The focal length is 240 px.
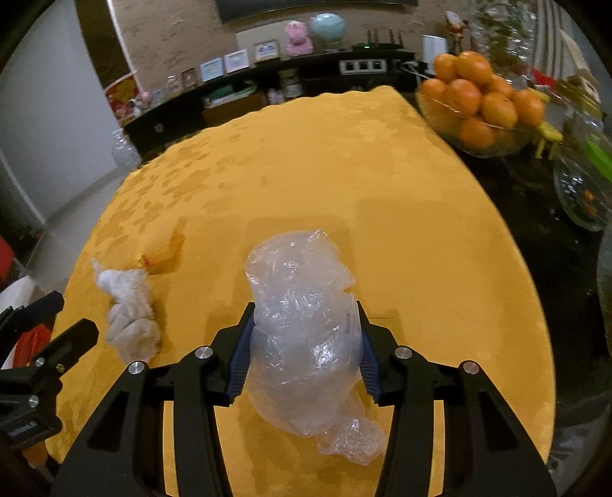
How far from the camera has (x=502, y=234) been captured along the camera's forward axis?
0.15 meters

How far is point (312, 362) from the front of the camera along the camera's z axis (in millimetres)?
85

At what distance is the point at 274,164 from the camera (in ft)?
0.93

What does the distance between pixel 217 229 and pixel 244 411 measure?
17.0cm

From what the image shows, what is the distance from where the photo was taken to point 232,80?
3.219 ft

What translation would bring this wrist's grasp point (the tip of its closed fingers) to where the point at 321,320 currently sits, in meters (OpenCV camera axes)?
(0.006, -0.009, -0.037)

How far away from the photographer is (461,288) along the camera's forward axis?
14.0 cm

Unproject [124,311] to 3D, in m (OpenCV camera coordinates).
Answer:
(-0.132, 0.043, 0.132)

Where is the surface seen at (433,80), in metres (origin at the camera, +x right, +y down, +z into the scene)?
(0.167, -0.222, 0.211)

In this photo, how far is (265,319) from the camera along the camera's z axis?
96 mm

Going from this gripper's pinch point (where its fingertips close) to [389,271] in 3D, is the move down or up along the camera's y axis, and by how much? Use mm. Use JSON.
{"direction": "up", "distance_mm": 23}

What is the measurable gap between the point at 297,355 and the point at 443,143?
0.30 metres

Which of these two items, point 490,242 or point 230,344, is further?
point 490,242

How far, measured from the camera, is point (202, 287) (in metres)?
0.18

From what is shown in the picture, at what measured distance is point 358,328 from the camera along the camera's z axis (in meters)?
0.09

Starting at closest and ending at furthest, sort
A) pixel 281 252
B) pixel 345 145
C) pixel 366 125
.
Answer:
pixel 281 252
pixel 345 145
pixel 366 125

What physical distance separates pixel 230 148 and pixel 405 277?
12.90 inches

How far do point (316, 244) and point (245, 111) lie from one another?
4.258 ft

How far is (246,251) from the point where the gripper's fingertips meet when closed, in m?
0.10

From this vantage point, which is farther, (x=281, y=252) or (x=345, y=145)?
(x=345, y=145)

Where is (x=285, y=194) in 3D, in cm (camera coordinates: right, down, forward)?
(-2.0, -6.0, 24.0)

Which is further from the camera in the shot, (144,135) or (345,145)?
(144,135)

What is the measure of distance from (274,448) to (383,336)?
0.320 ft

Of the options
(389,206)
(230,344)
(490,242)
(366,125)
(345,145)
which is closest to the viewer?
(230,344)

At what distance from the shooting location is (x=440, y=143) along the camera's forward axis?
0.25 m

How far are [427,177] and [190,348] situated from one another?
269 mm

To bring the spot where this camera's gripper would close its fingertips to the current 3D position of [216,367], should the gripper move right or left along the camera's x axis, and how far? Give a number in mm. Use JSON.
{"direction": "left", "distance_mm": 31}
